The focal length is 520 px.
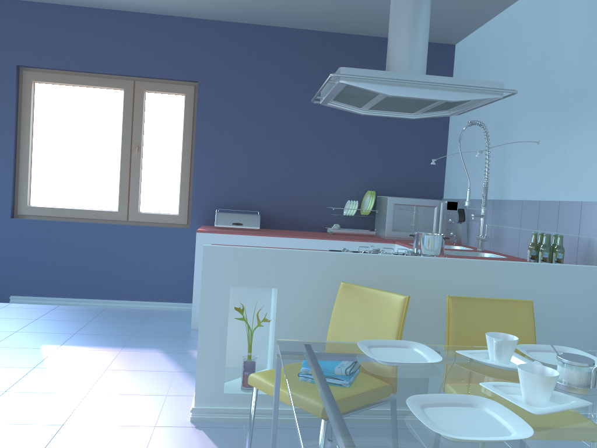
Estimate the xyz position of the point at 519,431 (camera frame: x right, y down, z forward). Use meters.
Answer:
(0.44, 0.41, 1.03)

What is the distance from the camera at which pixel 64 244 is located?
4.37m

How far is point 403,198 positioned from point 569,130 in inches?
60.4

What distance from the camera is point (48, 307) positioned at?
4.30m

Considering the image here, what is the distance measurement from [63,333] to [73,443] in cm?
166

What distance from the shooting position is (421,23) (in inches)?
102

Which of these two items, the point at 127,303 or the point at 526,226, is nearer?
the point at 526,226

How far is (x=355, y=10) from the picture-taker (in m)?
3.97

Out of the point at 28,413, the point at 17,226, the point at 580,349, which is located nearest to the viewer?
the point at 28,413

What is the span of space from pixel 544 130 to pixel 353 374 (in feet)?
8.11

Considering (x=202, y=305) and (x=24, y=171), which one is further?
(x=24, y=171)

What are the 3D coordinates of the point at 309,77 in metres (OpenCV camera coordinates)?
(0.10, -1.27, 4.51)

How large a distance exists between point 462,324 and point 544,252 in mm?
957

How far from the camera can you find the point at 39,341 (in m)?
3.36

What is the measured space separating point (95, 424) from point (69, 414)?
0.18 metres

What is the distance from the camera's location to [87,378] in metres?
2.77

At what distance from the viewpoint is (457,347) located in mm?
1670

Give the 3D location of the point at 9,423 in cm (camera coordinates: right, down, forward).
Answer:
(-123, 85, 220)

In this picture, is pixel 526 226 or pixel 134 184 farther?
pixel 134 184

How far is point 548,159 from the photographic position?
3108 mm

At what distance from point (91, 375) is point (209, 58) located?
2767mm

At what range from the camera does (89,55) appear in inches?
169

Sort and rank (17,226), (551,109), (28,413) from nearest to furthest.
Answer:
(28,413)
(551,109)
(17,226)
